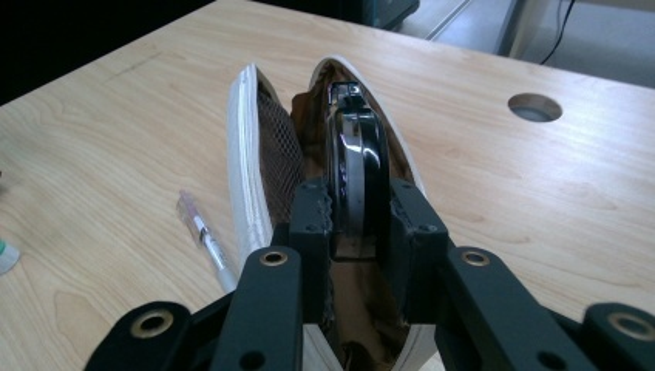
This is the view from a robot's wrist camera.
does the camera sit more than 180 mm from the spot at pixel column 515, row 135
A) Yes B) No
A) Yes

Please give distance of the spot at pixel column 105, row 275 from the spot at pixel column 515, row 135.
A) 365 mm B) 259 mm
A) 365 mm

Farther one, the spot at pixel column 272, row 42 or the spot at pixel column 575, row 292?
A) the spot at pixel column 272, row 42 B) the spot at pixel column 575, row 292
A) the spot at pixel column 272, row 42

farther from camera: the spot at pixel column 139, row 127 or the spot at pixel column 102, row 296?
A) the spot at pixel column 139, row 127 B) the spot at pixel column 102, row 296
A) the spot at pixel column 139, row 127

The spot at pixel column 575, row 292 to the spot at pixel column 102, row 296, how far?
A) 320 mm B) 472 mm C) 147 mm D) 217 mm
A) 320 mm

